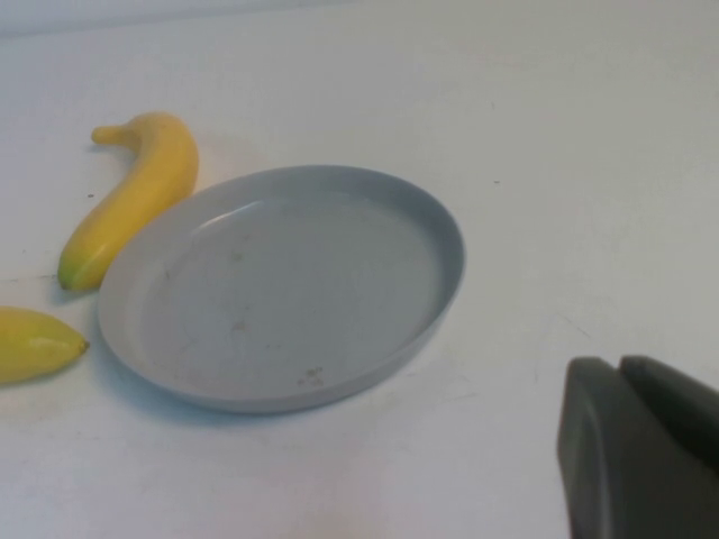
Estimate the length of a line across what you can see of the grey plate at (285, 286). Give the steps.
Actual span: about 18.7 cm
Edges: (101, 326), (463, 254)
Span in pixels = sqrt((463 - 101)^2 + (326 - 254)^2) = 369 px
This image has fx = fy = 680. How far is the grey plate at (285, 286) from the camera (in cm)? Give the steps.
Depth = focal length * actual span / span in pixels = 680 * 18.7 / 369 = 34.5 cm
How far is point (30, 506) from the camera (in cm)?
27.8
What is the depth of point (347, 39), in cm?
63.7
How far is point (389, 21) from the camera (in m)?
0.661
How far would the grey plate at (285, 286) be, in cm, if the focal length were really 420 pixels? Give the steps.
Depth = focal length * actual span / span in pixels = 420 * 18.7 / 369 = 21.3 cm
